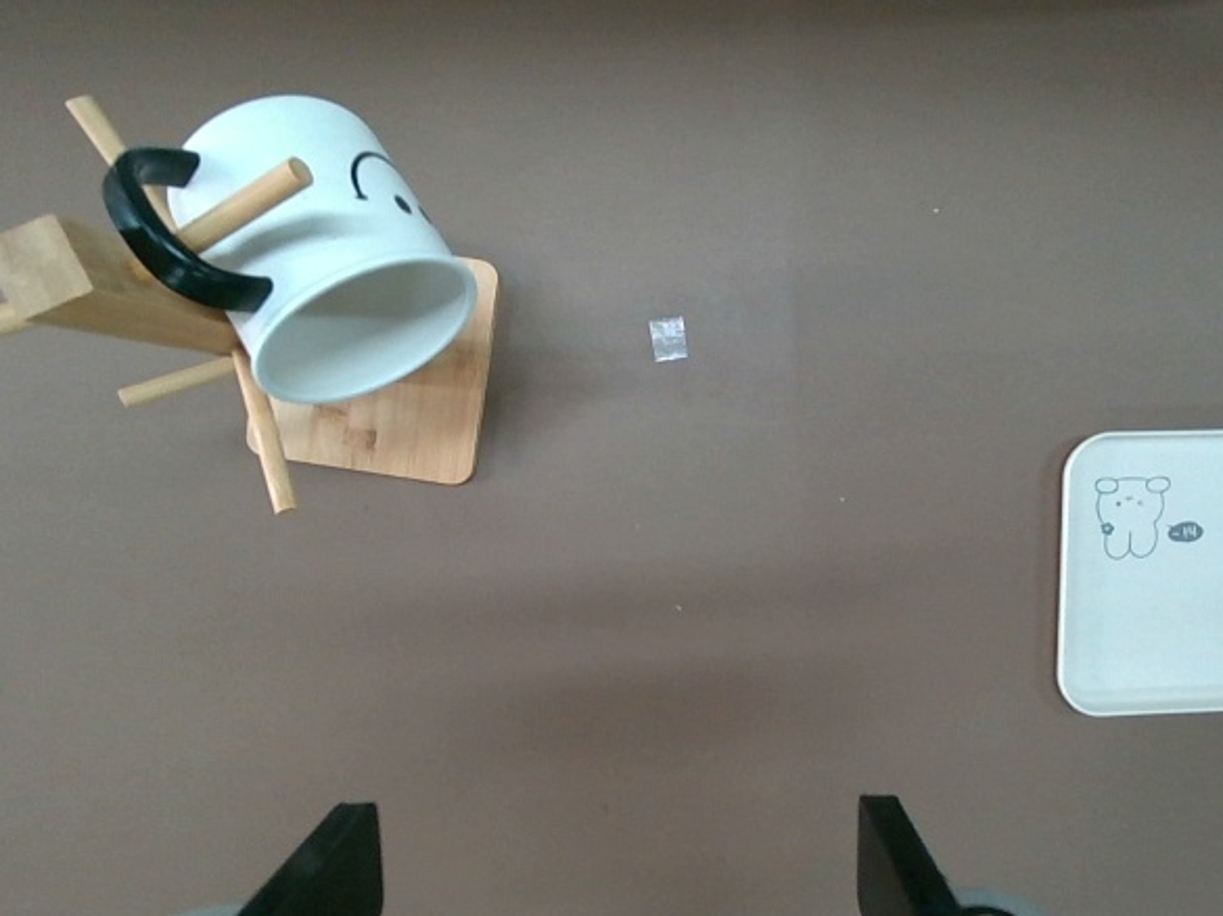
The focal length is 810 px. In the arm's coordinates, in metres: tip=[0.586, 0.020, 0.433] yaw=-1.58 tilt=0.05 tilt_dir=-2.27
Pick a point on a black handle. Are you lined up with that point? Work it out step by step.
Black handle: at (205, 283)
Spot straight below the gripper: (641, 526)
Offset right in the image ~ -0.140 m
Offset up in the image ~ 0.129 m
Image right, in the arm's axes = (cos(yaw), sin(yaw)) = (cos(-1.58), sin(-1.58)) = (-0.009, -1.000)
Image up, in the arm's axes = (-sin(yaw), cos(yaw)) = (1.000, -0.009)
Move = offset right * image right + offset up * image up = -0.140 * (-0.009, -1.000) + 0.129 * (1.000, -0.009) = (0.130, 0.139) m
Target = tip + move = (0.586, 0.020) + (0.130, 0.139) = (0.716, 0.159) m
Length of the move = sqrt(0.130**2 + 0.139**2) = 0.190 m
Lined up (within 0.02 m)? 0.190 >= 0.02, so no
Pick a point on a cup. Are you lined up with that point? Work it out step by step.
Cup: at (337, 266)
Spot straight below the gripper: (641, 526)
Offset right in the image ~ -0.104 m
Offset up in the image ~ 0.137 m
Image right, in the arm's axes = (cos(yaw), sin(yaw)) = (cos(-1.58), sin(-1.58)) = (-0.009, -1.000)
Image up, in the arm's axes = (-sin(yaw), cos(yaw)) = (1.000, -0.009)
Move = offset right * image right + offset up * image up = -0.104 * (-0.009, -1.000) + 0.137 * (1.000, -0.009) = (0.138, 0.103) m
Target = tip + move = (0.586, 0.020) + (0.138, 0.103) = (0.724, 0.123) m
Length of the move = sqrt(0.138**2 + 0.103**2) = 0.172 m
Lined up (within 0.02 m)? 0.172 >= 0.02, so no
